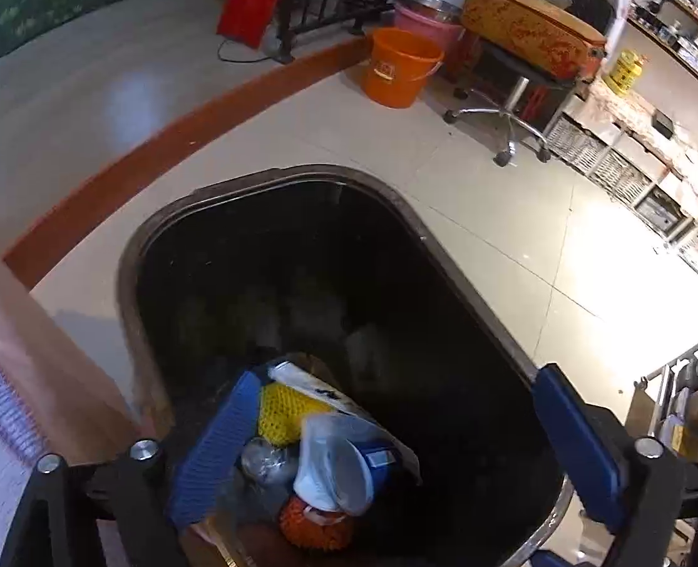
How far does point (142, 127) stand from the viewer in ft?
2.877

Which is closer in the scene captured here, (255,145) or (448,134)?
(255,145)

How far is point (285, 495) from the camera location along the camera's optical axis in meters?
0.387

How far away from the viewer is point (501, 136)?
144.3 centimetres

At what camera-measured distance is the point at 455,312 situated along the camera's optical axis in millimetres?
245

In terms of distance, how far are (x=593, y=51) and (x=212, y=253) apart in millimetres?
1285

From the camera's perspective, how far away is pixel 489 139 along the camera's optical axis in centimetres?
140.1

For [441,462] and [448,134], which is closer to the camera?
[441,462]

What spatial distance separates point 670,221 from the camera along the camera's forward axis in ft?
4.288

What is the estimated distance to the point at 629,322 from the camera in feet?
3.403

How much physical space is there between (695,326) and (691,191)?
590 mm

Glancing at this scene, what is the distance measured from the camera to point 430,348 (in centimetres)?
28.2

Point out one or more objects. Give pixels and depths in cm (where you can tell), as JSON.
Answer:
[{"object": "orange net", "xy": [312, 525]}, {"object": "dark trash bin", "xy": [146, 246], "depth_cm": 20.7}, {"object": "crumpled foil ball", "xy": [262, 462], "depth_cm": 38.7}, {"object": "orange bucket", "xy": [400, 65], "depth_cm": 120.1}, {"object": "yellow foam net", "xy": [281, 412]}, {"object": "swivel stool", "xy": [516, 94], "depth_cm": 128.0}]

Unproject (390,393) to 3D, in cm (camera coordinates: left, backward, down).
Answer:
(-3.9, -36.4, 10.7)

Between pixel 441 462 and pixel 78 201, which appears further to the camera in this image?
pixel 78 201

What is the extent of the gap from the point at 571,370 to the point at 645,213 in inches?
41.83

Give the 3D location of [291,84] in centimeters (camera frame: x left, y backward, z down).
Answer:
(22.5, -124.2, -70.7)

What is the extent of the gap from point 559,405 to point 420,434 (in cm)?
28.3
